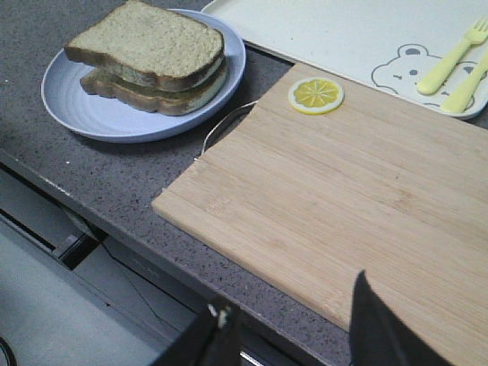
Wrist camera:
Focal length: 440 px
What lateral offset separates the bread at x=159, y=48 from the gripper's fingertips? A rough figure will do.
Should be 5 in to the left.
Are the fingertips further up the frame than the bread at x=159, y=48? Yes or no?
No.
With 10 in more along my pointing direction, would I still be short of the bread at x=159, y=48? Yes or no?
Yes.
